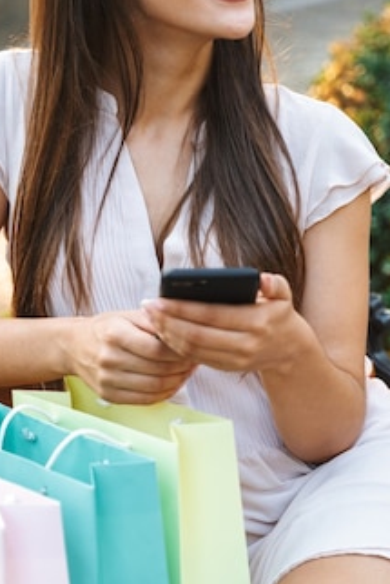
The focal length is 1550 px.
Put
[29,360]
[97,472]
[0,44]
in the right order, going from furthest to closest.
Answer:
[0,44], [29,360], [97,472]

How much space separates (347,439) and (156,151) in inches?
21.7

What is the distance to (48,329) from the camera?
2245mm

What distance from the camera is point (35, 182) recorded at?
7.85ft

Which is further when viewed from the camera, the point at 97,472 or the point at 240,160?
the point at 240,160

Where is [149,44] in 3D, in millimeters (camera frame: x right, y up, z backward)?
(-73, 397, -2491)

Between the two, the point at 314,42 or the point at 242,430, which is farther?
the point at 314,42

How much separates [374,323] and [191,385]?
0.88m

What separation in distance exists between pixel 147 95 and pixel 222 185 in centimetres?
21

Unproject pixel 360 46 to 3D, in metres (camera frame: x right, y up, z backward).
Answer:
(0.49, 0.73, -4.59)

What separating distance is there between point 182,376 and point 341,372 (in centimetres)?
28

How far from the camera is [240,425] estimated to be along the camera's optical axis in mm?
2410

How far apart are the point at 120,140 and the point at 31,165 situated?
16 centimetres

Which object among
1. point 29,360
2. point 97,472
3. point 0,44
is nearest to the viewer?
point 97,472

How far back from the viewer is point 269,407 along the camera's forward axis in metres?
2.40

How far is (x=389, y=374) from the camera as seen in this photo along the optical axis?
3174 mm

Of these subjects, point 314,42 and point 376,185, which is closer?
point 376,185

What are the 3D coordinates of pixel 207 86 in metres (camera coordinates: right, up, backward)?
(0.02, 0.34, -2.54)

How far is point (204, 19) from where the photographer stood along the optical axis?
2358mm

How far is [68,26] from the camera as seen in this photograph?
250 cm

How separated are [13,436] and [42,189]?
45 cm

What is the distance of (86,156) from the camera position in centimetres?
246

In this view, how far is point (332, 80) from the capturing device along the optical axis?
15.1 ft
